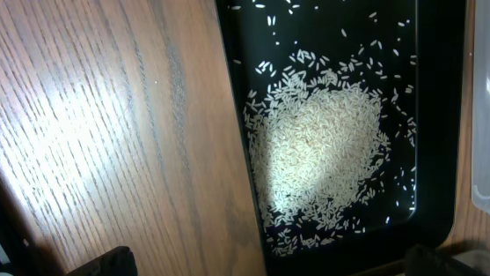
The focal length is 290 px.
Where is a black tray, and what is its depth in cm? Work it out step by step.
Pixel: (298, 272)
Opposite edges: (244, 145), (457, 145)
Apparent size = 457 - 244 = 213 px
Actual size ≈ 19.1 cm
Distance = focal length · actual size / apparent size = 290 · 19.1 / 213 = 26.0 cm
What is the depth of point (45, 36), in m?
0.19
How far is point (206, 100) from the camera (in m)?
0.23
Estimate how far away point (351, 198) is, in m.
0.28
